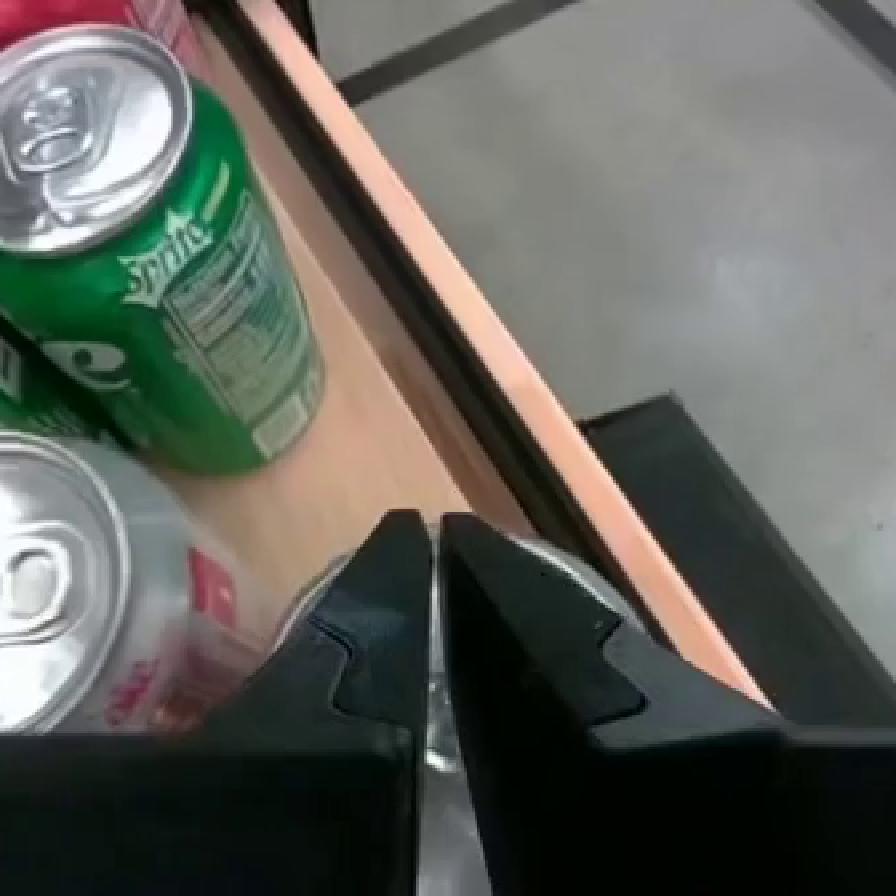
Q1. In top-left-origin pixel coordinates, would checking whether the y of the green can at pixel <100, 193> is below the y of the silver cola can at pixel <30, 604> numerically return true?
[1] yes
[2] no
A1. 1

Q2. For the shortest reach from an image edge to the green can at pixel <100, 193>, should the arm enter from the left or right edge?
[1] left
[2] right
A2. 1

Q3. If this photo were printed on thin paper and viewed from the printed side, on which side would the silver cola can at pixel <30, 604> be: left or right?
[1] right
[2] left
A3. 2

